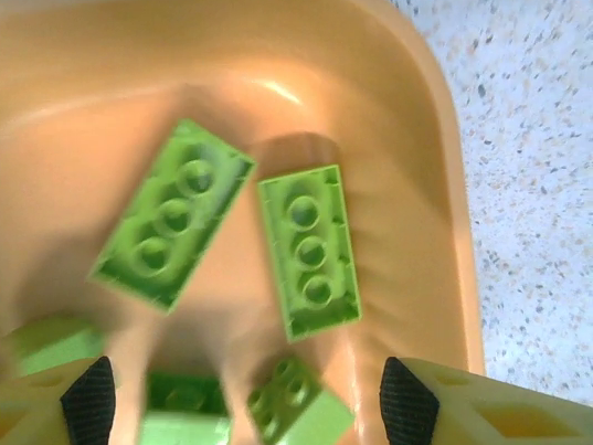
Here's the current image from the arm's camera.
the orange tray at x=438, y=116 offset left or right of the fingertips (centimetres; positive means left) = -5.1
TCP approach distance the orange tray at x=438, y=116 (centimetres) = 4.8
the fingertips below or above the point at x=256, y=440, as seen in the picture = above
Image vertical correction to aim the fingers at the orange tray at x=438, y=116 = up
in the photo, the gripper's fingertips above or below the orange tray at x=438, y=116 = below
